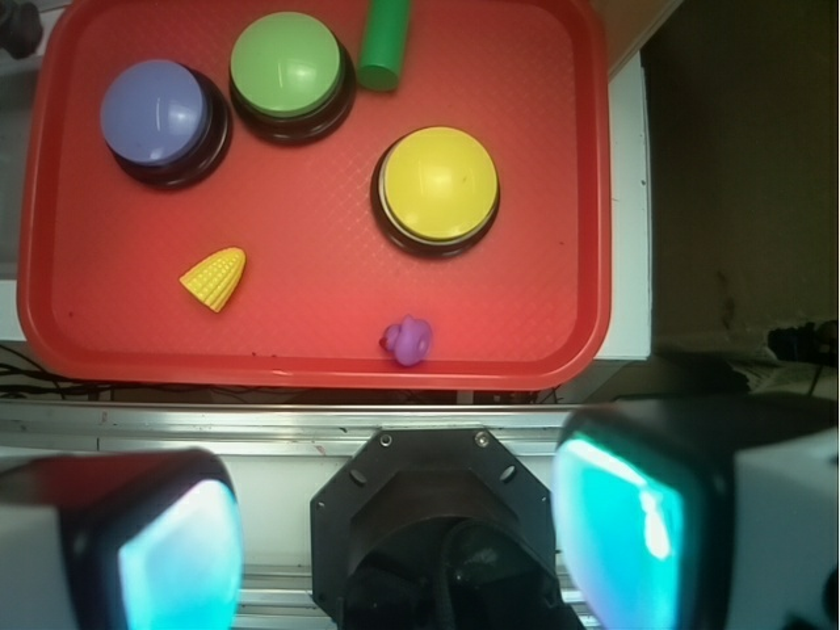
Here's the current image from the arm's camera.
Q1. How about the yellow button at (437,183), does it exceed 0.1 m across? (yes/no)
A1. No.

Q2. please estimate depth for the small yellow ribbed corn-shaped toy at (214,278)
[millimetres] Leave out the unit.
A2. 268

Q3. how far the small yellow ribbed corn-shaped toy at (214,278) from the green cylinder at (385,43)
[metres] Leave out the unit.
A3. 0.188

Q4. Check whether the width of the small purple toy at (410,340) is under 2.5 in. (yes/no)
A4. Yes.

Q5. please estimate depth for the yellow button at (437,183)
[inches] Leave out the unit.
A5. 10.3

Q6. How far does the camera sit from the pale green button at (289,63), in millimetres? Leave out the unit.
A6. 261

